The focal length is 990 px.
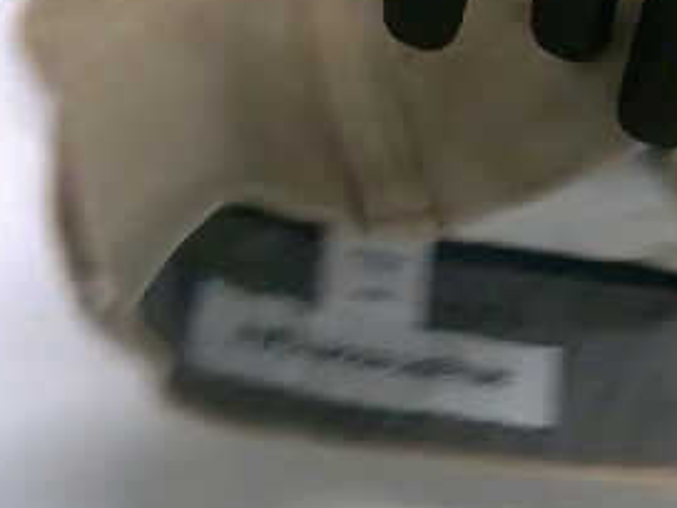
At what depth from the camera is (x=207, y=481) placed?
37.8 centimetres

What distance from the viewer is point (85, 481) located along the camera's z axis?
375mm

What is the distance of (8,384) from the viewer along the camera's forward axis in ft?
1.260

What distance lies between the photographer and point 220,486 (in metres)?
0.378

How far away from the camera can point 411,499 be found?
379 millimetres

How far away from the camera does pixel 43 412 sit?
0.382m

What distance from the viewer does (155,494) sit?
37.5 cm
